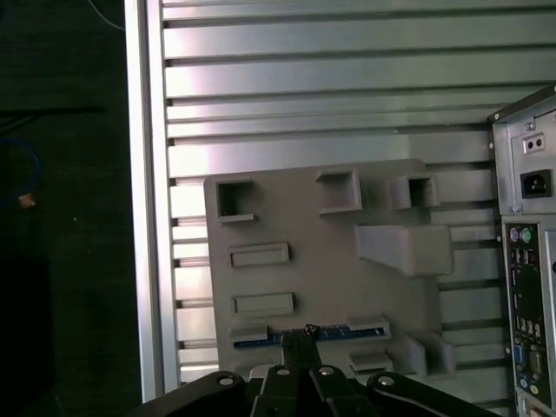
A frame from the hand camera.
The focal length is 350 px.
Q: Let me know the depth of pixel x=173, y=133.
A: roughly 33.6 centimeters
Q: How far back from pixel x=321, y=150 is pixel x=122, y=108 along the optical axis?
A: roughly 80.2 centimeters
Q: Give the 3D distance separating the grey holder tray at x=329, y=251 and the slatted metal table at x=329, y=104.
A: roughly 14.4 centimeters
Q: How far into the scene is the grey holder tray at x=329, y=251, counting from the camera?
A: roughly 32.9 centimeters
